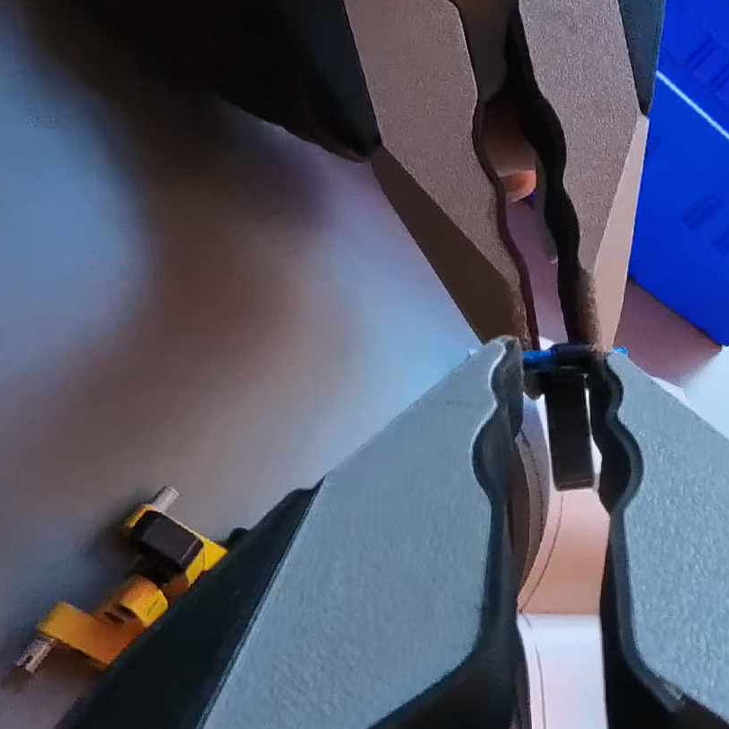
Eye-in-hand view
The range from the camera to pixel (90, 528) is 21.9 cm.
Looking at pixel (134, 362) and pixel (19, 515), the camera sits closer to pixel (19, 515).
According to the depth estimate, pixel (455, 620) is 7.5 cm from the camera.
